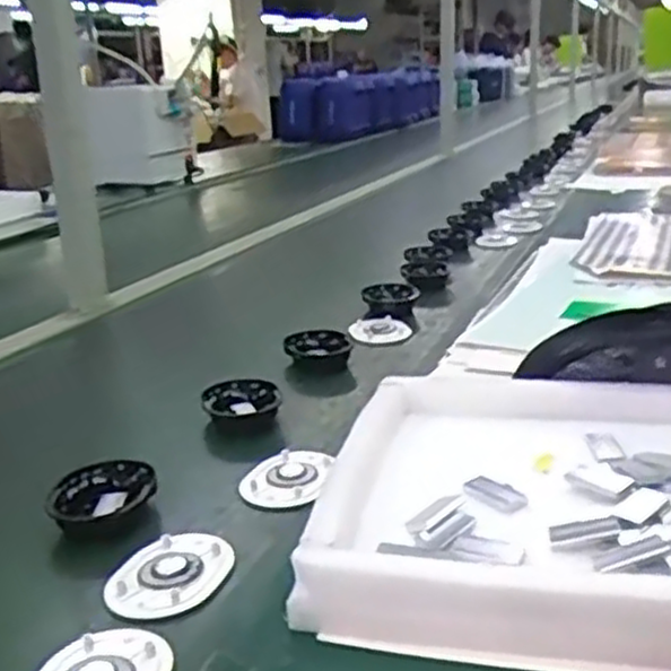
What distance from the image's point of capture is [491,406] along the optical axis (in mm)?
695

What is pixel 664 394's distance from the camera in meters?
0.654

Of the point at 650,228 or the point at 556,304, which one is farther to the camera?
the point at 650,228

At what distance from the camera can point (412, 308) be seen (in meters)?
1.058

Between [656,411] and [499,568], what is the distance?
0.821ft

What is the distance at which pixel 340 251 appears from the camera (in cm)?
174.4

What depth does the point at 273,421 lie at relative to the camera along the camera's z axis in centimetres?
75.8

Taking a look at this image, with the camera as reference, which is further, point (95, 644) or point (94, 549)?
point (94, 549)

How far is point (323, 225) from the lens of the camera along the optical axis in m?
1.709

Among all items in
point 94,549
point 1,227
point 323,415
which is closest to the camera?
point 94,549

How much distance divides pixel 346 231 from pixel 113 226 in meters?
0.508

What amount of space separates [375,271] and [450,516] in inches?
53.40

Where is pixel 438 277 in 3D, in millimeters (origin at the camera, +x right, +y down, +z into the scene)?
(147, -83, 1182)

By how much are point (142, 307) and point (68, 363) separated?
0.646 ft

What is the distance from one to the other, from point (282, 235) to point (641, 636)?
1.250 metres

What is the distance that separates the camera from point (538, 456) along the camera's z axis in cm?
61.6

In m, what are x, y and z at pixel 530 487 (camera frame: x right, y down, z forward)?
(0.138, 0.108, 0.588)

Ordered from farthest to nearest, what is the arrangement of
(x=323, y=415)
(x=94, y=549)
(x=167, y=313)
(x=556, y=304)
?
(x=167, y=313), (x=556, y=304), (x=323, y=415), (x=94, y=549)

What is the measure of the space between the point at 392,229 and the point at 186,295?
0.740m

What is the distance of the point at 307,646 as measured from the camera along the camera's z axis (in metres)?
0.465

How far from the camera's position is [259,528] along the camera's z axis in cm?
59.6

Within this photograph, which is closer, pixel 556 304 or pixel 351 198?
pixel 556 304

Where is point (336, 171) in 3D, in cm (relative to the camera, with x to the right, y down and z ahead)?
(0.2, -57.1, 290.7)
